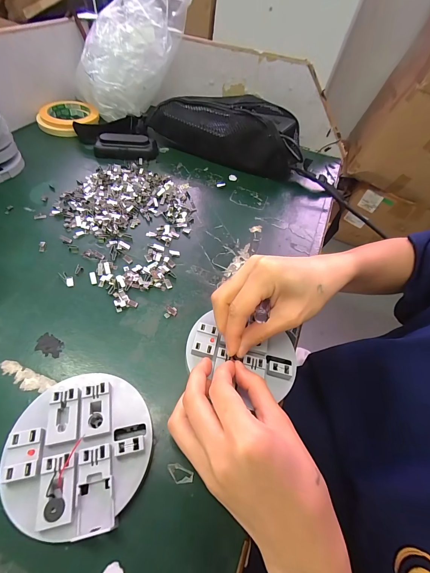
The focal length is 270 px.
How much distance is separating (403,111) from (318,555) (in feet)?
4.49

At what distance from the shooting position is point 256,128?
416mm

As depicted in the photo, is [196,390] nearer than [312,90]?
Yes

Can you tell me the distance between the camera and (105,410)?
0.21m

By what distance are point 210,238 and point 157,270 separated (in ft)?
0.30

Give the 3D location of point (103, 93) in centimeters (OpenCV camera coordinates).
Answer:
(-20.6, -35.4, 46.2)

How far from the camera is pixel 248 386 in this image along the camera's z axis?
0.21 metres

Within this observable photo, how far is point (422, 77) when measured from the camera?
959 millimetres

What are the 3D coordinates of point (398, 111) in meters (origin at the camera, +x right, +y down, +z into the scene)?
(0.699, -0.678, 1.044)

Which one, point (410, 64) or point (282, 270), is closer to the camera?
point (282, 270)

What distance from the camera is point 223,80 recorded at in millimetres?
511

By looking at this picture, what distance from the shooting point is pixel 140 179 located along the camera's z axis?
0.41 metres

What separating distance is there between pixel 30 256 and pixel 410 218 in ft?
4.98

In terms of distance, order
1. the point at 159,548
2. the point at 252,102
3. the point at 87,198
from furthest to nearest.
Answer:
the point at 252,102
the point at 87,198
the point at 159,548

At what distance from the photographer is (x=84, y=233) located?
0.34m

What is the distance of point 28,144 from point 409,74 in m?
1.70

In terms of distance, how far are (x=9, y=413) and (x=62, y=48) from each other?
0.62m

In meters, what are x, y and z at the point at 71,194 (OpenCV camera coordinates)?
(-0.211, -0.137, 0.374)

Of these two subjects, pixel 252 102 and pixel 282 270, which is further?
pixel 252 102

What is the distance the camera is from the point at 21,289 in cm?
27.9

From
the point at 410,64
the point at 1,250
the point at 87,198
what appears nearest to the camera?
the point at 1,250

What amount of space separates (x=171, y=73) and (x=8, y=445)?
598 millimetres

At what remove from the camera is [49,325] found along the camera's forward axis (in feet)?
0.85
